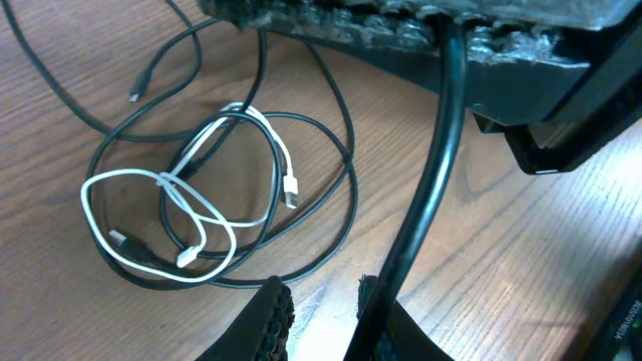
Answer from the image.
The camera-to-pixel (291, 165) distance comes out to twenty-nine centimetres.
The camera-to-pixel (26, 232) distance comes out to twenty-four centimetres.
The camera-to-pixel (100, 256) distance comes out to twenty-four centimetres.
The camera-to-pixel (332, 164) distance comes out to thirty centimetres.
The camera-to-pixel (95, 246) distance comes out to twenty-four centimetres.
